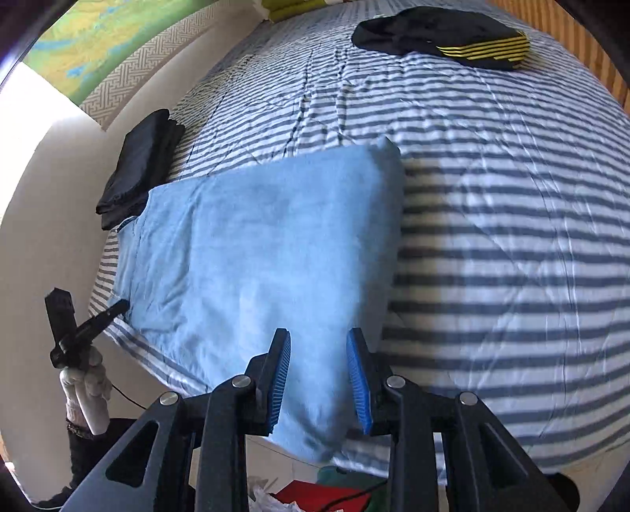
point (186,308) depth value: 24.4cm
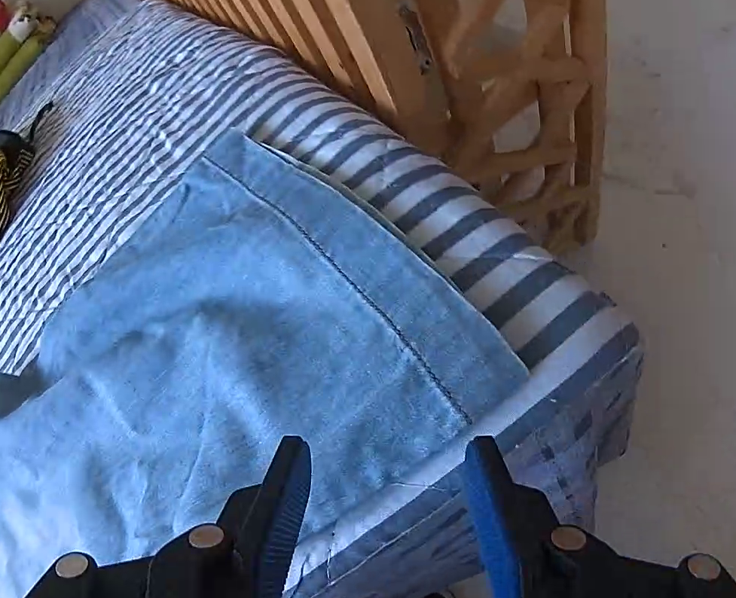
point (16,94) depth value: 85.0cm
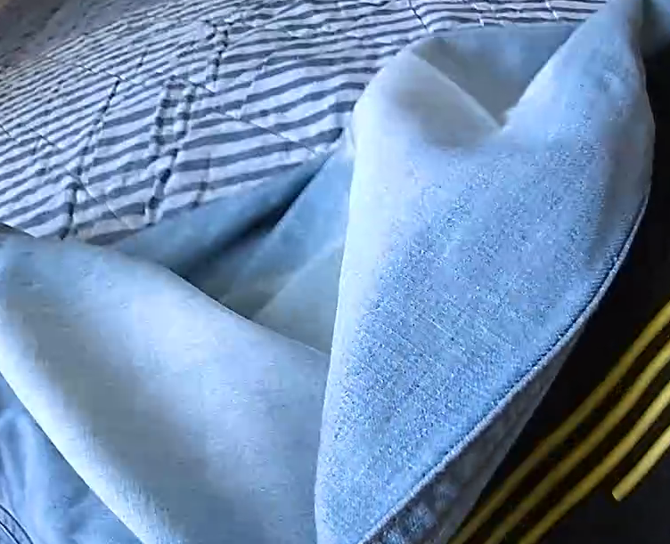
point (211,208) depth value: 27.7cm
